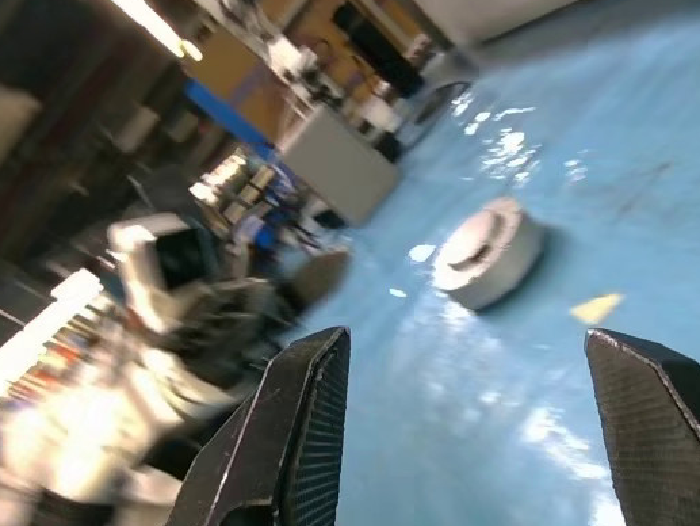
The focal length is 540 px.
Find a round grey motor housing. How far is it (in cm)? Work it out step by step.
Location: (482, 263)
Opposite edges: (450, 294), (528, 216)
Size in the image = √((528 − 450)² + (294 − 216)²) = 110 px
Real size ≈ 8.1 cm
Distance = focal length × real size / size in the image = 540 × 8.1 / 110 = 39.8 cm
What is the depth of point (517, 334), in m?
0.371
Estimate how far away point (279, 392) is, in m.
0.075
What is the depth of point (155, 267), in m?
0.261
